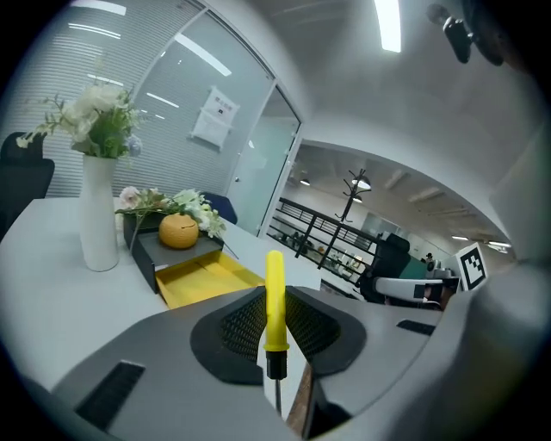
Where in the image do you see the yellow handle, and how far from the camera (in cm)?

(274, 296), 10.6 cm

